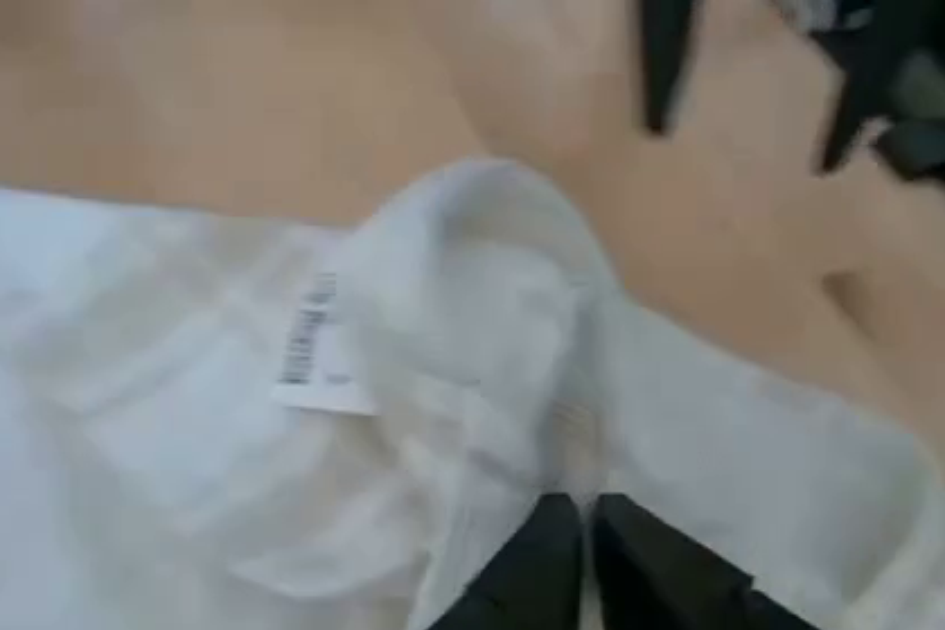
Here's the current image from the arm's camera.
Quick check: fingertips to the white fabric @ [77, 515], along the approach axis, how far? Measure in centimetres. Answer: roughly 5.6 cm
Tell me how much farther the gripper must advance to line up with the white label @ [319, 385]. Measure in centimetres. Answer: roughly 8.3 cm
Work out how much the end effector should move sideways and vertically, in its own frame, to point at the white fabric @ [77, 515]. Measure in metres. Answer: 0.115 m to the left / 0.026 m down
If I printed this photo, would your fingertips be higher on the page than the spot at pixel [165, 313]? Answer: no
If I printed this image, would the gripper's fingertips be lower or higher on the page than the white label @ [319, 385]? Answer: lower
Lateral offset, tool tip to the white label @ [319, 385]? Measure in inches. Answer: 2.5 in to the left
